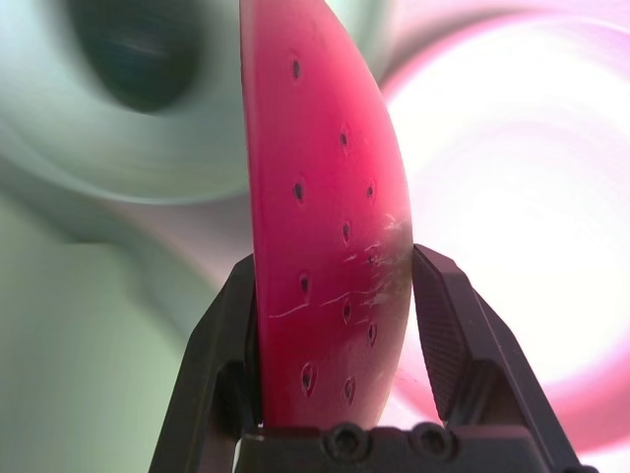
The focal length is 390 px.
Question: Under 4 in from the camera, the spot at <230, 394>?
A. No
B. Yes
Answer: B

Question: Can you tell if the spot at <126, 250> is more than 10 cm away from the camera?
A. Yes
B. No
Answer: A

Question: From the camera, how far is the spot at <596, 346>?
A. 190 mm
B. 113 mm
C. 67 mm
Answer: A

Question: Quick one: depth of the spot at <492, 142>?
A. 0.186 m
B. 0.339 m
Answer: A

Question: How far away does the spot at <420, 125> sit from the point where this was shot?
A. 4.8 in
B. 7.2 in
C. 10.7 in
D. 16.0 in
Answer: B

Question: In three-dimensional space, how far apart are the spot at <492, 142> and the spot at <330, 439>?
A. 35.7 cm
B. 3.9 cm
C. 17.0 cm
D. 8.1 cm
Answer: C

